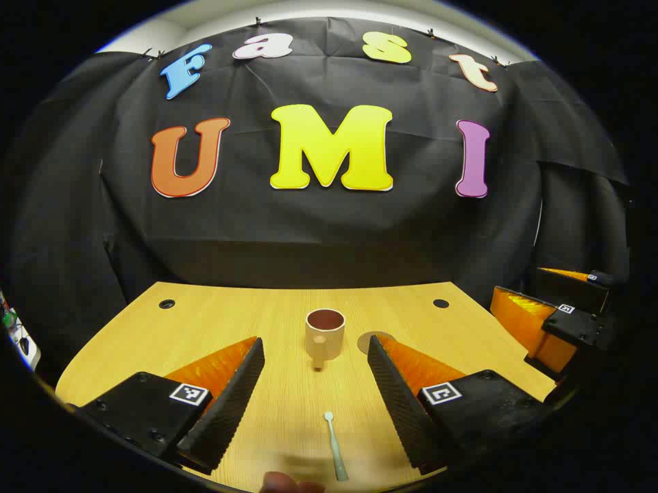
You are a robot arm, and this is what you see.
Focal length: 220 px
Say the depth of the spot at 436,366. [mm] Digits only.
95
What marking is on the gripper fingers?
black and white square tags
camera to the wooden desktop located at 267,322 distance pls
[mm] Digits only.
422
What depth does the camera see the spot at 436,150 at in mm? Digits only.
605
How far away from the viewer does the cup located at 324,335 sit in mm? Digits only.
298
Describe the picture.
A gripper reaches over a wooden table with a mug and a toothbrush, in front of a black curtain with colourful letters spelling "Fast UMI".
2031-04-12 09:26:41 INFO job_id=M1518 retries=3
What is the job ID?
M1518
